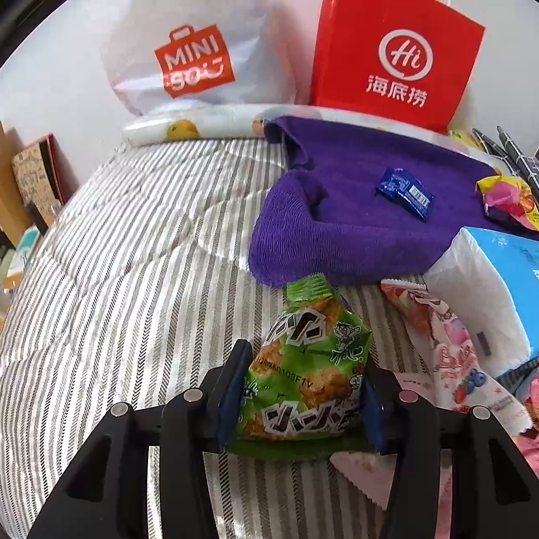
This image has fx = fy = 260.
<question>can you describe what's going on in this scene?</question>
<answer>a black gripper has its jaws around a green snack packet above a striped, quilted-looking fabric surface. a purple cloth with a small blue wrapper on it lies behind, and more colourful packets are scattered on the right. a white miniso bag and a red bag with white writing stand at the back.</answer>
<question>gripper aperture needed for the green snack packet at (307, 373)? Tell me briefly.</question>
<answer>41 mm or so.</answer>
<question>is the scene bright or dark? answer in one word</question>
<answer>bright</answer>
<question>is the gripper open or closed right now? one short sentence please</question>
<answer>it's partly open, with its jaws on either side of a packet.</answer>
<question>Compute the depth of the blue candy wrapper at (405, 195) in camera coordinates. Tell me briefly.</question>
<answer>Approximately 205 mm.</answer>
